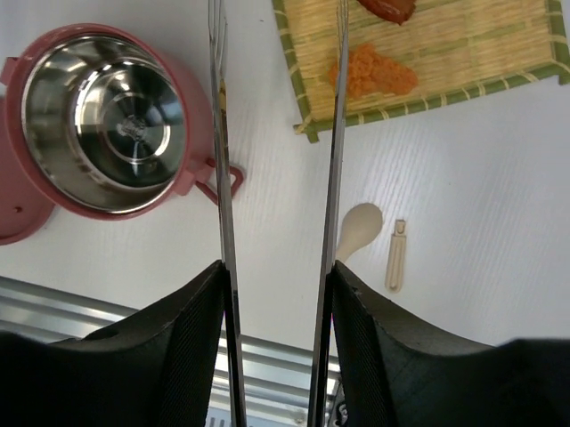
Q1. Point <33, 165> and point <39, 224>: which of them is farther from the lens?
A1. Point <39, 224> is the more distant one.

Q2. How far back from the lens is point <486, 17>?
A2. Approximately 273 millimeters.

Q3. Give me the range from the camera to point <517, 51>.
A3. Roughly 271 millimeters.

